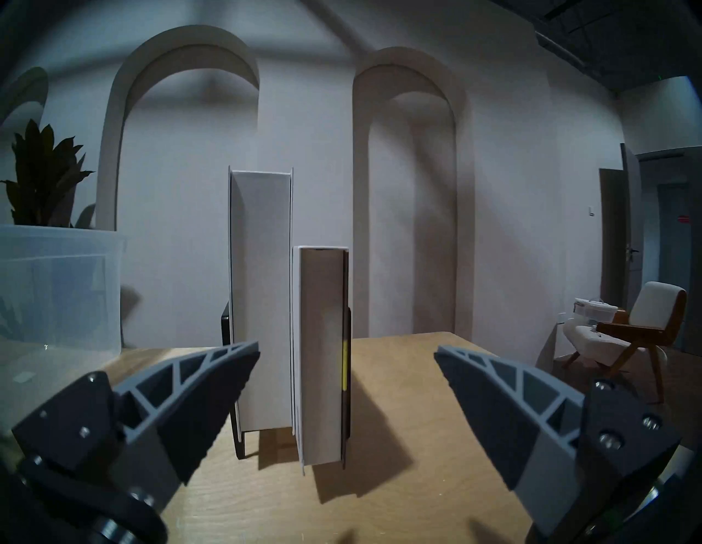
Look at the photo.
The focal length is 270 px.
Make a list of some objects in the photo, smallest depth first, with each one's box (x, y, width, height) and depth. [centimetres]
1. white book: [291, 246, 59, 221], 17.1 cm
2. white book: [229, 171, 64, 264], 20.1 cm
3. clear plastic bin: [573, 298, 45, 26], 167.8 cm

